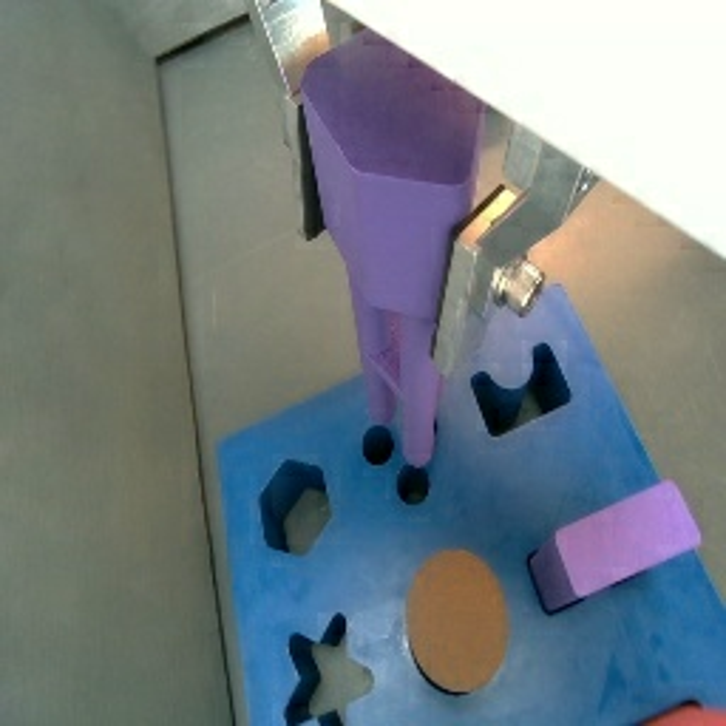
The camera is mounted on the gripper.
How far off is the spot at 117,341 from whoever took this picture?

0.321 m

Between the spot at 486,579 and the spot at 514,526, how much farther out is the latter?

0.053 m

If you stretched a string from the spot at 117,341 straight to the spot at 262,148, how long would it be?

0.203 m

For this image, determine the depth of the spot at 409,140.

0.127 m

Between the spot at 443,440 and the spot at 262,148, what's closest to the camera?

the spot at 443,440

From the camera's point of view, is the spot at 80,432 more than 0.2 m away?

yes

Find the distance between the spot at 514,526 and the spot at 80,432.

0.263 m

